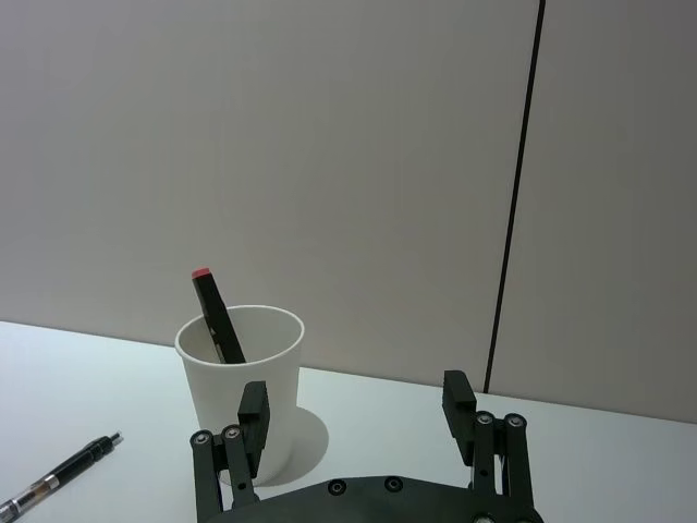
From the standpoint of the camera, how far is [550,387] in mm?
408

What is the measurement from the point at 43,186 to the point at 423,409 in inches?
18.47

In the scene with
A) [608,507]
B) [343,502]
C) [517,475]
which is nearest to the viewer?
[343,502]

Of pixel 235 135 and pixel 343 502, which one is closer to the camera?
pixel 343 502

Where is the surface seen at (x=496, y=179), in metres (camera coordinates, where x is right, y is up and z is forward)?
(0.126, 0.069, 0.358)

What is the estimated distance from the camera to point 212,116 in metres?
0.400

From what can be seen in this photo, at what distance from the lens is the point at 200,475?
0.126 meters

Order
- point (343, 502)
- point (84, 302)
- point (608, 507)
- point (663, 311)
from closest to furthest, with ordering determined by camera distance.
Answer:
1. point (343, 502)
2. point (608, 507)
3. point (663, 311)
4. point (84, 302)

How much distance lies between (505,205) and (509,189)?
0.046 feet

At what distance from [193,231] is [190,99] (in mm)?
130

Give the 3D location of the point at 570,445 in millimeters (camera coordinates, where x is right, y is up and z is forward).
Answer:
(188, -153, 356)

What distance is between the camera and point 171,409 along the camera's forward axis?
0.405m

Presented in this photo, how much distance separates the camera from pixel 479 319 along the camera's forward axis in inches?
15.84

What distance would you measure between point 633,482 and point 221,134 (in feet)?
1.476

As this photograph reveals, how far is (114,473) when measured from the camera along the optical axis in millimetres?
338

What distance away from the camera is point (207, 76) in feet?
1.274

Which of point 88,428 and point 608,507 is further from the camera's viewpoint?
point 88,428

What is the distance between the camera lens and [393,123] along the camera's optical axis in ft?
1.191

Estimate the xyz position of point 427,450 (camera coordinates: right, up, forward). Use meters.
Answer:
(0.068, -0.157, 0.354)

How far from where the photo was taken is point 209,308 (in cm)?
32.3

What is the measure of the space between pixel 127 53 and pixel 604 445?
548 millimetres

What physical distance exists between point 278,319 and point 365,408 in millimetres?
134

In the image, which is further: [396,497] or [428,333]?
[428,333]
